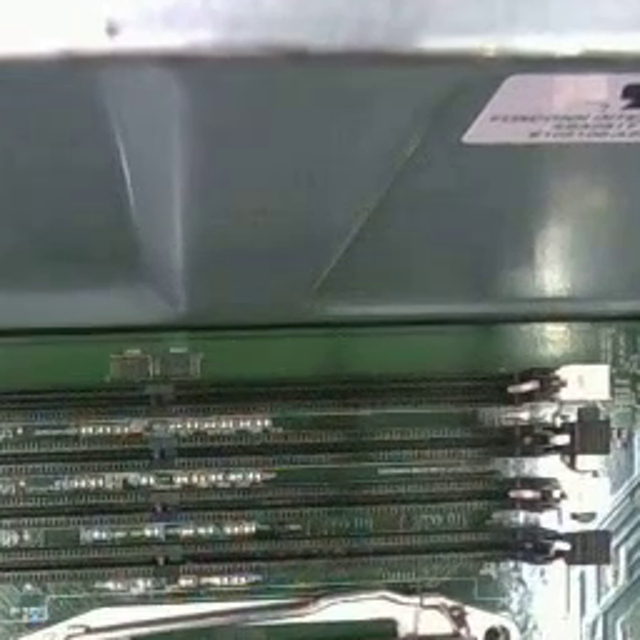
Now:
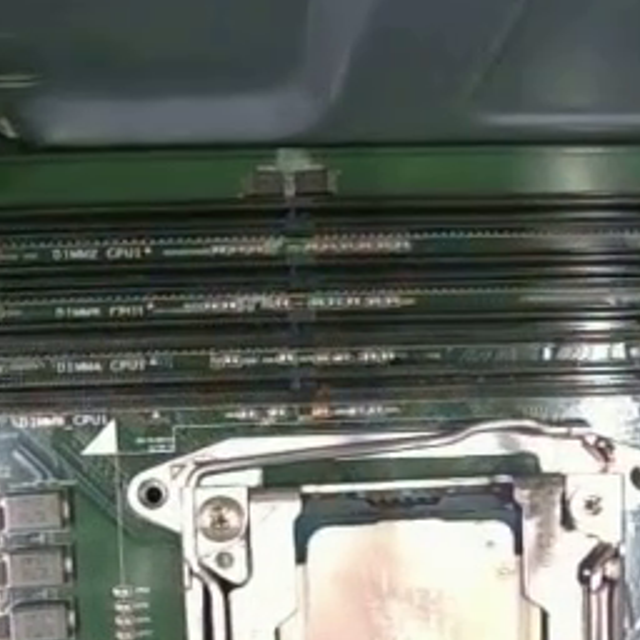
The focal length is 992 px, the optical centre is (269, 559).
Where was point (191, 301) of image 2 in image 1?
[61, 478]
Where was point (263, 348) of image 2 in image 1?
[131, 523]
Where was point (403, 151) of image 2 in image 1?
[263, 335]
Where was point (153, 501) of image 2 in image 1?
out of view
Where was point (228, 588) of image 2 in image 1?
out of view
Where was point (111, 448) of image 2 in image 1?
out of view
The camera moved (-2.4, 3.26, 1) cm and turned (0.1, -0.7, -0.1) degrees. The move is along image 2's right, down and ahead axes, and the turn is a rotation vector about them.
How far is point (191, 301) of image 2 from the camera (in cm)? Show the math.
Same point in image 1: (61, 478)
Lens distortion: small
Without the rotation = (61, 478) rotated by (-0.1, 0.7, 0.1) degrees = (74, 480)
Parallax in y = 480 - 301 = 179 px
Pixels from centre = 480 - 559 = -79 px
Depth = (focal length * move down - pixels from centre * move ahead) / parallax = (992 * 3.26 - (-79) * 1) / 179 = (3233.92 - (-79)) / 179 = 3312.92 / 179 = 18.5 cm
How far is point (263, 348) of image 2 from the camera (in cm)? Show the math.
Same point in image 1: (131, 523)
Lens distortion: small
Without the rotation = (131, 523) rotated by (-0.1, 0.7, 0.1) degrees = (143, 525)
Parallax in y = 525 - 348 = 177 px
Pixels from centre = 525 - 559 = -34 px
Depth = (focal length * move down - pixels from centre * move ahead) / parallax = (992 * 3.26 - (-34) * 1) / 177 = (3233.92 - (-34)) / 177 = 3267.92 / 177 = 18.5 cm
